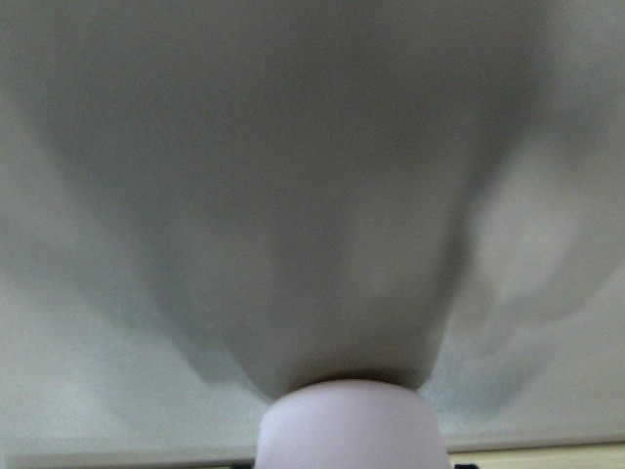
> Please determine whether point (231,409) is closer to the camera than point (401,149). Reply YES or NO.
NO
> Camera distance of point (544,253)?
3.7 in
> Who is nearer to the camera, point (314,446) or point (274,386)?
point (314,446)
